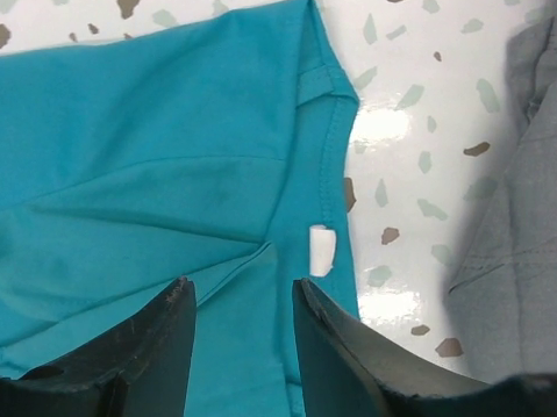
Prompt: To approach the teal fabric at (47, 185), should a gripper at the image's centre head left or right in the picture?
Response: left

Prompt: Does a leftward nudge carry the grey cloth at (528, 302) away from the centre or toward the centre of the image?
Response: toward the centre

